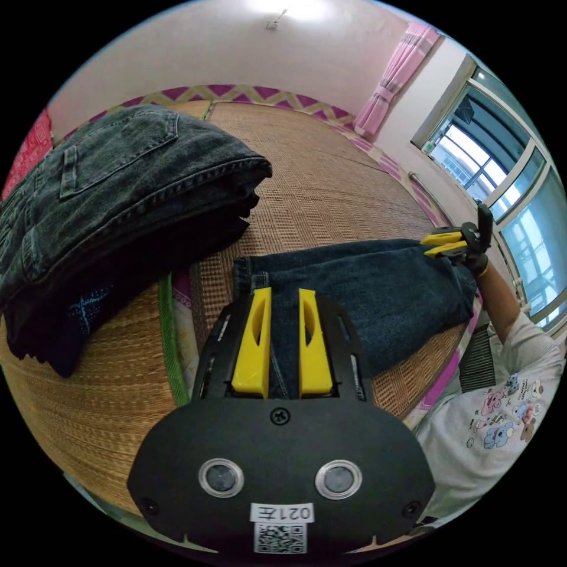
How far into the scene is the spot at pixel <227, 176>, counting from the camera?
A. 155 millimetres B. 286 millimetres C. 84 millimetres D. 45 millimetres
A. 155 millimetres
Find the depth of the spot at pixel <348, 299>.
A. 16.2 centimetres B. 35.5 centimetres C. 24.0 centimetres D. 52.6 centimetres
C. 24.0 centimetres
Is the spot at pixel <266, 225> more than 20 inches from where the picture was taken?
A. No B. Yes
A. No
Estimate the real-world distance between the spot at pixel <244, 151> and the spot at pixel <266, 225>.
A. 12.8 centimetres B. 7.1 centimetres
A. 12.8 centimetres
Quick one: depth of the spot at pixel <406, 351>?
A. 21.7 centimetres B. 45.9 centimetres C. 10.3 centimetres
A. 21.7 centimetres
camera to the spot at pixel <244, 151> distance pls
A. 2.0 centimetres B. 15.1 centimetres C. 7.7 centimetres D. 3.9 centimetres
B. 15.1 centimetres
